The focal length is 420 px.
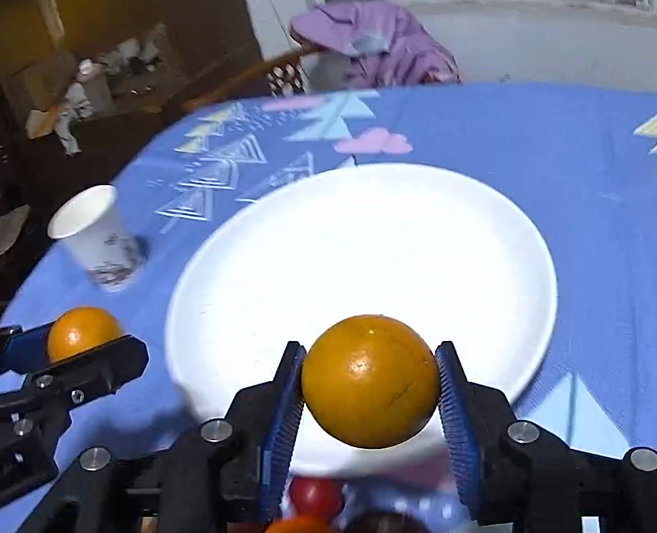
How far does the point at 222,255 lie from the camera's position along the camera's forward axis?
32.9 centimetres

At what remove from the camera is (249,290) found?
0.320 metres

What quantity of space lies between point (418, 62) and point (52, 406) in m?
0.945

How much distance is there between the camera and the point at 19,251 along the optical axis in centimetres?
141.8

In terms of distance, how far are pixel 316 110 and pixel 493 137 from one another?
0.243 m

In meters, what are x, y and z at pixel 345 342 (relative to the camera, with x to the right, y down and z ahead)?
(0.004, 0.019, 0.106)

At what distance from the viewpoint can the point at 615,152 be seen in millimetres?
345

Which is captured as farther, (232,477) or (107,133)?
(107,133)

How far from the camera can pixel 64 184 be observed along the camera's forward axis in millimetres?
1406

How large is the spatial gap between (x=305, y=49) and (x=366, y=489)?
113.0 cm

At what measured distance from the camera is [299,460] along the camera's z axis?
0.189 meters

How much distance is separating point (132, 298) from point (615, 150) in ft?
1.646

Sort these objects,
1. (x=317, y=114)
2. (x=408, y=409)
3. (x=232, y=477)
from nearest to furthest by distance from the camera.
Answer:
(x=232, y=477)
(x=408, y=409)
(x=317, y=114)

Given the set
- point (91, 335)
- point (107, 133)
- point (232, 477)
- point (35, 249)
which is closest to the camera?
point (232, 477)

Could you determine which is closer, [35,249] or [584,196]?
[584,196]

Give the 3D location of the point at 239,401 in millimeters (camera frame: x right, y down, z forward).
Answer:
(-22, 32, 95)

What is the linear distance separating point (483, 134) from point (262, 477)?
1.393 ft

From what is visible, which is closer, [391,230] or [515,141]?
[391,230]

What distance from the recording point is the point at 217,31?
1161 millimetres

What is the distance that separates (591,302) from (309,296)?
200 mm

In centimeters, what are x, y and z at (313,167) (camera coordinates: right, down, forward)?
(-1.7, -10.6, 44.1)

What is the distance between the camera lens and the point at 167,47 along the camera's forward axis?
1.065m

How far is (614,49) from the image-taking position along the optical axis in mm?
921
